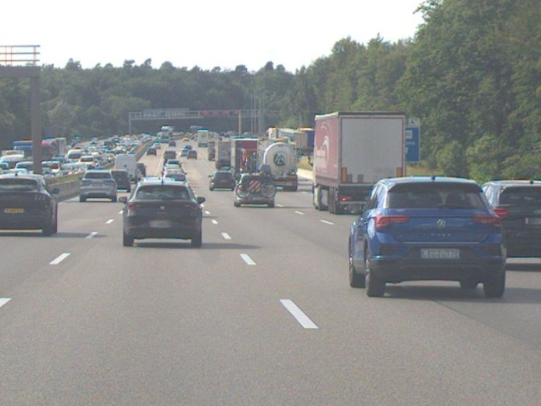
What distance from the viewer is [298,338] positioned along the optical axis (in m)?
23.2

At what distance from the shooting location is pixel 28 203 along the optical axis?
60.4 metres

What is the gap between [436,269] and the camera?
29.7m

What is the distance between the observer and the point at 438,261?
29.6 m

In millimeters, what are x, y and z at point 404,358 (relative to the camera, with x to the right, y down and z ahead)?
(1131, 1307, 20646)

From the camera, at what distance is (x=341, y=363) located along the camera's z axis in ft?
66.0

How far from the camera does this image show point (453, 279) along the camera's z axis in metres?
29.7

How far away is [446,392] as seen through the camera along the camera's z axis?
57.2ft

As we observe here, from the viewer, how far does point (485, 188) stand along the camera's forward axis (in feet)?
98.9

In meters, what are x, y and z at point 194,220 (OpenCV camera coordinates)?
(-1.60, 0.37, 51.33)

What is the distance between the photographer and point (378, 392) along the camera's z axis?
57.2 feet

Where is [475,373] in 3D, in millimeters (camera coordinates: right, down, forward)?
(1605, 1324, 19088)

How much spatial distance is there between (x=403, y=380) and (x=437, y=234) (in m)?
11.3
